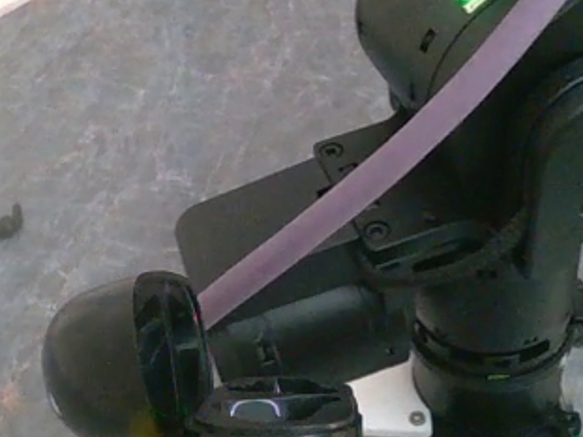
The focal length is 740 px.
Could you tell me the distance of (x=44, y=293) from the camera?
0.46 m

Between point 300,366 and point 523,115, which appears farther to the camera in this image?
point 300,366

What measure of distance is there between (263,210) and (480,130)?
0.226 feet

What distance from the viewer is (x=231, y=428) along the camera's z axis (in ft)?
0.24

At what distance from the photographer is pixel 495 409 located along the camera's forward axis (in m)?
0.27

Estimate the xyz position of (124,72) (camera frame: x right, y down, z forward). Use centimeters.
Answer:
(-15.1, -13.1, 66.0)

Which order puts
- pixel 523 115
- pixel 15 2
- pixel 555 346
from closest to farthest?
pixel 523 115, pixel 555 346, pixel 15 2

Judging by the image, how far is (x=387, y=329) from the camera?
0.714 feet

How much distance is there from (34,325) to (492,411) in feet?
0.95

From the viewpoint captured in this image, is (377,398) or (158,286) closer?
(158,286)

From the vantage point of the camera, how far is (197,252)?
207 mm

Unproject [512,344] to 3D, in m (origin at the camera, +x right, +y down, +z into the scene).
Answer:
(0.072, 0.041, 0.243)

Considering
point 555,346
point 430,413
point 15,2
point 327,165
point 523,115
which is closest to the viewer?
point 523,115

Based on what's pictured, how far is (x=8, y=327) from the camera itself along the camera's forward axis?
441mm

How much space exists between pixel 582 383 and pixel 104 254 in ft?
1.01

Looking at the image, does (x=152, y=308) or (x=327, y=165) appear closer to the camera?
(x=152, y=308)

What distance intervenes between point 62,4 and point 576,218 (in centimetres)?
68.7

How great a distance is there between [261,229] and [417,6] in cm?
7.2

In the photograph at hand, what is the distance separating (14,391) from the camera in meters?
0.41

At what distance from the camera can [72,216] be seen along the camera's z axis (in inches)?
20.37

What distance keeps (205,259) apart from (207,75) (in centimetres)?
48.0

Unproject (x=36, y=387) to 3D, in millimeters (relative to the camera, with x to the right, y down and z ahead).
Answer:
(-145, 96, 410)

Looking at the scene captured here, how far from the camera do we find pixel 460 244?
20.1 cm
